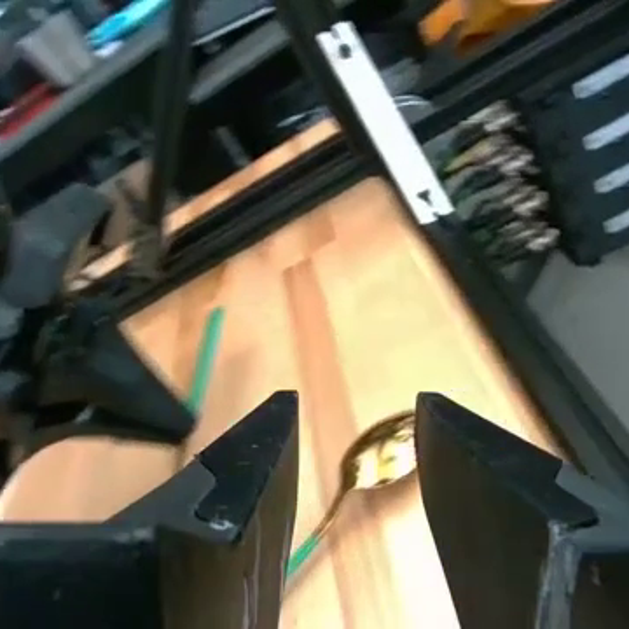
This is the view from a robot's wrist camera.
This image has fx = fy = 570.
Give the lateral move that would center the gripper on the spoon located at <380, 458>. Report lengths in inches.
right by 1.1 in
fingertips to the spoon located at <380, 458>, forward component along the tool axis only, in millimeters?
about 107 mm
